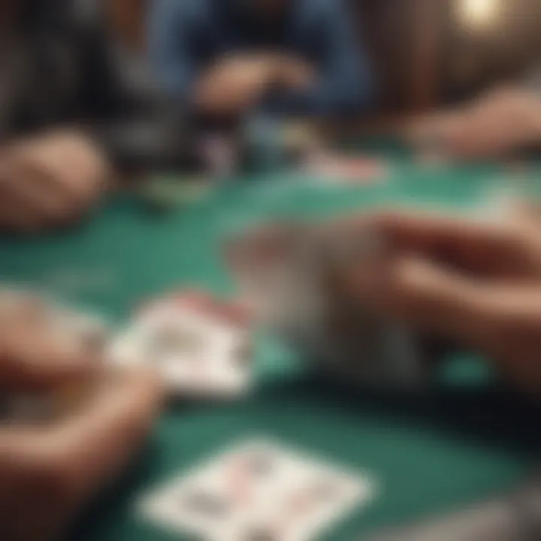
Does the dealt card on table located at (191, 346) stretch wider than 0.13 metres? nope
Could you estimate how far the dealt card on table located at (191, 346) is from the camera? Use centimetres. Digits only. 82.4
